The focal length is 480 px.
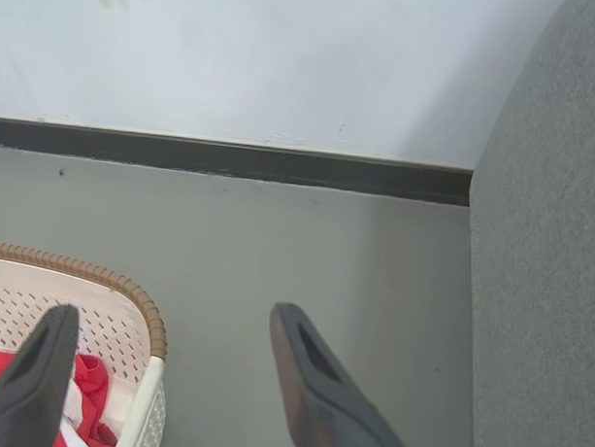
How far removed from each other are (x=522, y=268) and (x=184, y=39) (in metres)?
0.381

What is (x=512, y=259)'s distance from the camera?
0.309 meters

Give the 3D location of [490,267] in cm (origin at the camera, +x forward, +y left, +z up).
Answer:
(34.0, -12.4, -3.1)

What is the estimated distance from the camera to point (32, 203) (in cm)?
57.4

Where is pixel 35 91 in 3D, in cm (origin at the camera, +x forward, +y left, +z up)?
(57.9, 32.8, 17.1)

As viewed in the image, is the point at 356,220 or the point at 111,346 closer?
the point at 111,346

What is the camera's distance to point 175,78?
1.757 feet

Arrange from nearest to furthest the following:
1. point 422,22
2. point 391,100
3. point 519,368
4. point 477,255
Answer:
point 519,368
point 477,255
point 422,22
point 391,100

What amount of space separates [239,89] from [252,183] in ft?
0.375

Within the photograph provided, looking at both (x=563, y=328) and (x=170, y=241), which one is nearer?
(x=563, y=328)

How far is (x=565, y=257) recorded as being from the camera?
249 mm

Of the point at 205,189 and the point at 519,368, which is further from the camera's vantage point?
the point at 205,189

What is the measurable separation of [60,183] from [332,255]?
0.366 meters

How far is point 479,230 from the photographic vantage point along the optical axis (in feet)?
1.271

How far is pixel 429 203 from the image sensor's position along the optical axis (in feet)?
1.897

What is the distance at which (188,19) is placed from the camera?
0.487 m

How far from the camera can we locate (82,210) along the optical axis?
566 mm

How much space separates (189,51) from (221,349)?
0.307 metres

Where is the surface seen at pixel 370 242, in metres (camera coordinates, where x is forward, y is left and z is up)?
(0.540, -0.076, -0.022)

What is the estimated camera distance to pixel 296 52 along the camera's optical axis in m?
0.495

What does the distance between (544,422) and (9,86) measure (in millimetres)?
654

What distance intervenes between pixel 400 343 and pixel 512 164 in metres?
0.184

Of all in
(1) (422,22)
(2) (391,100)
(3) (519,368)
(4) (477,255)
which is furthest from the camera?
(2) (391,100)
